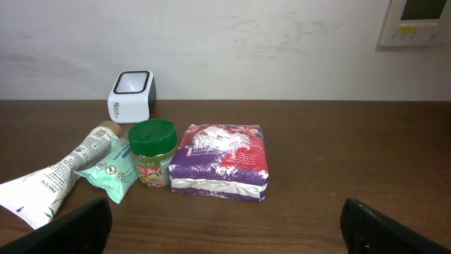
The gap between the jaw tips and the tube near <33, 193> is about 30.0 cm.
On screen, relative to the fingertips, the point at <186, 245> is lower.
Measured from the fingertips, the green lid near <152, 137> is 23.5 cm away.
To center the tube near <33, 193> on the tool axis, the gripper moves 23.4 cm left and 11.9 cm down.
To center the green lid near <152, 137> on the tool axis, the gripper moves 9.7 cm left and 7.0 cm down.
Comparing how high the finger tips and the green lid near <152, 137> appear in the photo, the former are lower.
